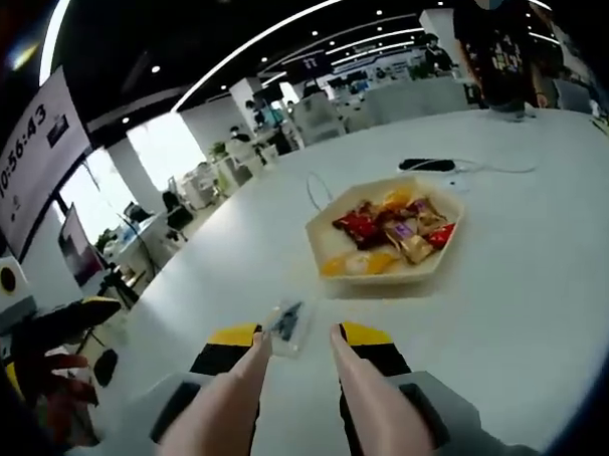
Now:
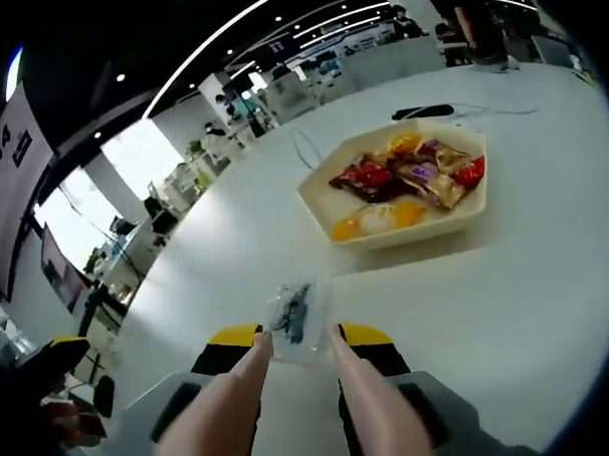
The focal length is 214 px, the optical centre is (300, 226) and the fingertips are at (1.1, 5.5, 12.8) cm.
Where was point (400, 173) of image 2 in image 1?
[385, 227]
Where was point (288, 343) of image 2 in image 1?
[280, 341]
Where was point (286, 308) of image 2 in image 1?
[282, 316]
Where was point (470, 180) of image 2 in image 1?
[438, 242]
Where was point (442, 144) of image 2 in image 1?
[429, 204]
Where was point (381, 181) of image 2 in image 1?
[368, 233]
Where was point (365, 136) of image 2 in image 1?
[369, 185]
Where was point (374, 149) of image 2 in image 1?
[374, 198]
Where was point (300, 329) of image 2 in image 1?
[289, 334]
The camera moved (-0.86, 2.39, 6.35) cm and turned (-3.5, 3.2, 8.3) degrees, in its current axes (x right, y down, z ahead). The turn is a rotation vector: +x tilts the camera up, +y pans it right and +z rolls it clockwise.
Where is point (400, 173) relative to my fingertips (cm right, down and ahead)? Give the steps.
In image 1: (385, 227)
Lens distortion: too large to triangulate
Estimated depth ≈ 18.6 cm
Right of the camera ≈ 9.7 cm
Down from the camera ≈ -5.1 cm
From the fingertips = (right, down, depth) - fingertips = (9.7, -5.1, 18.6) - (1.1, 5.5, 12.8) = (8.6, -10.6, 5.8) cm
Between the fingers? no
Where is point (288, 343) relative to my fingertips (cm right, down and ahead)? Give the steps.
In image 1: (280, 341)
Lens distortion: too large to triangulate
Estimated depth ≈ 13.6 cm
Right of the camera ≈ -0.8 cm
Down from the camera ≈ 8.3 cm
From the fingertips = (right, down, depth) - fingertips = (-0.8, 8.3, 13.6) - (1.1, 5.5, 12.8) = (-1.9, 2.8, 0.8) cm
Between the fingers? no
